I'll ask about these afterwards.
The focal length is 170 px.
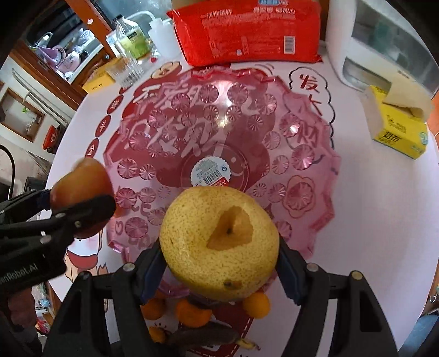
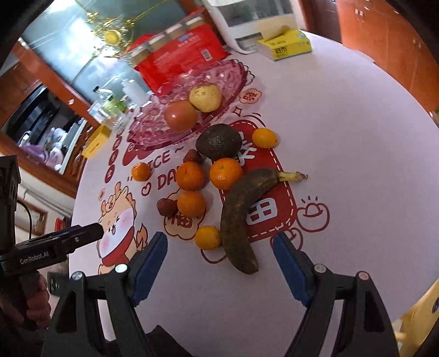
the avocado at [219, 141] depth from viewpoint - 23 cm
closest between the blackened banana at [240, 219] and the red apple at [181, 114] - the blackened banana
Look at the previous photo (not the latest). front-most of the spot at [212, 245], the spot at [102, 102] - the spot at [212, 245]
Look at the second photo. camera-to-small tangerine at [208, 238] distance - 20 cm
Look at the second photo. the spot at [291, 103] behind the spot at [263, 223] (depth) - 6 cm
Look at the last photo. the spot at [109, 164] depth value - 46 cm
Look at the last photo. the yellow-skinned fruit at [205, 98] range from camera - 29 cm
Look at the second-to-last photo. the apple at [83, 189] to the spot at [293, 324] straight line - 27 cm
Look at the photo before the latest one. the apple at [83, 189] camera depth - 9 cm
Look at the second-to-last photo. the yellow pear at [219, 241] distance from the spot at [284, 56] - 36 cm
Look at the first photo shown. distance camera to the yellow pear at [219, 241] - 8 cm
